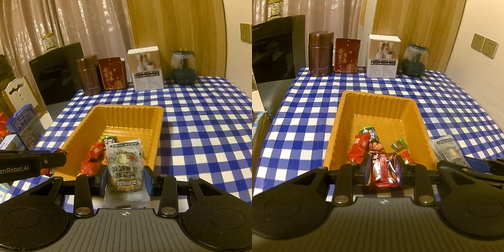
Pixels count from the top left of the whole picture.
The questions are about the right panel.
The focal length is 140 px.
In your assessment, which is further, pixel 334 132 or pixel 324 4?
pixel 324 4

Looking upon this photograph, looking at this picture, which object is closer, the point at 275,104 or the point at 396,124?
the point at 396,124

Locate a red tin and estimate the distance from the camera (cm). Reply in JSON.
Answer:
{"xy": [347, 56], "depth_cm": 56.9}

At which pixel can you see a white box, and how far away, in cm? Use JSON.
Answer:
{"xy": [383, 56], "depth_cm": 56.9}

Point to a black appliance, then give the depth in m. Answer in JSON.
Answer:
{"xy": [274, 50], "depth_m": 0.569}

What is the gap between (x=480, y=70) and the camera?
56.5 cm

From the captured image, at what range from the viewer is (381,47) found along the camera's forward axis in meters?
0.538

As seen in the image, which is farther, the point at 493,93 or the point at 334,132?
the point at 493,93

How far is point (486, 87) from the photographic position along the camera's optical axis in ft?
1.795

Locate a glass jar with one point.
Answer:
(415,58)

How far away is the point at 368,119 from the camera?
0.426 m

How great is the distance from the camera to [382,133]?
1.291 ft

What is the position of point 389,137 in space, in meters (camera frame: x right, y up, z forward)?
(0.031, -0.030, 0.387)

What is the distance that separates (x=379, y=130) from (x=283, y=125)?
0.279 metres

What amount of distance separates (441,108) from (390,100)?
0.235 meters

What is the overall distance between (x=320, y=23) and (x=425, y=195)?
5.341 feet

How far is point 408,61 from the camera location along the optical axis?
2.112 feet

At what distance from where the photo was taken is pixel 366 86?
56.7 centimetres

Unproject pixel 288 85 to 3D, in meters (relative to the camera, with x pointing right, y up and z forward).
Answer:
(-0.559, 0.243, 0.744)

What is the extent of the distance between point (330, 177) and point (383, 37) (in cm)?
60.8

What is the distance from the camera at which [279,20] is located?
1.517ft

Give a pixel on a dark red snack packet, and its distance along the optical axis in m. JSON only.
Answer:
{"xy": [383, 169], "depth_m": 0.135}

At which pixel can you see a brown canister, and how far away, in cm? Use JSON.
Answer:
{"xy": [321, 53], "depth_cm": 52.0}
